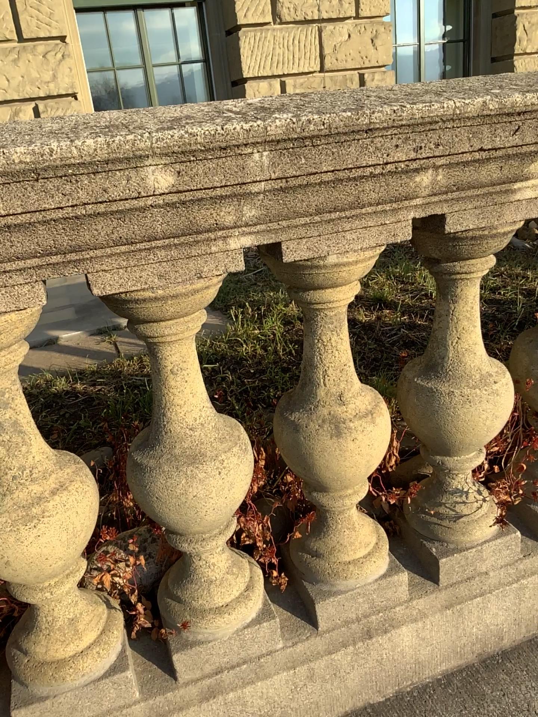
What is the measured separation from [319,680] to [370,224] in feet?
2.64

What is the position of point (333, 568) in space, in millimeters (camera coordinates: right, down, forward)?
(119, 396, 1081)

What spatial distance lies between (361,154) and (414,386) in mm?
488

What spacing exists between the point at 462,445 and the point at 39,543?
0.72 metres

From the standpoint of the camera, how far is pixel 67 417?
1.69m

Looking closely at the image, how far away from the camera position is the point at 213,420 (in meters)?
0.94

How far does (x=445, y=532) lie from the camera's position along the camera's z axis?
1.14 metres

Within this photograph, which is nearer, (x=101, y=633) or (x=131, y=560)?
(x=101, y=633)

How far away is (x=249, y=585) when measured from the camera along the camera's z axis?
1.03 meters

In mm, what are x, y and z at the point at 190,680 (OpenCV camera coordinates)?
(-130, 554, 1000)

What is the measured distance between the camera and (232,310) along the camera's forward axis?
2.32m

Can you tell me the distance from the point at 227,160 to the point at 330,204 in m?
0.17

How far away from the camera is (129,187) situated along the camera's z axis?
643 millimetres

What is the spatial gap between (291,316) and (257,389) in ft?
1.58

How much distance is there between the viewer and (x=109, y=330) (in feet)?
7.76

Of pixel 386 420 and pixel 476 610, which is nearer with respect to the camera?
pixel 386 420

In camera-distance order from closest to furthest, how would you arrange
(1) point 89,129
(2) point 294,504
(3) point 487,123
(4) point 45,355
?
(1) point 89,129
(3) point 487,123
(2) point 294,504
(4) point 45,355

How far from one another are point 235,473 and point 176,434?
0.37 ft

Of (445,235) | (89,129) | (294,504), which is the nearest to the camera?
(89,129)

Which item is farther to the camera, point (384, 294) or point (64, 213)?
point (384, 294)

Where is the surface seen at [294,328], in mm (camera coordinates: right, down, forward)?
(92, -80, 2062)

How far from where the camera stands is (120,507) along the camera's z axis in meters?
1.14

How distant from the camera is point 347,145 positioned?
0.70m
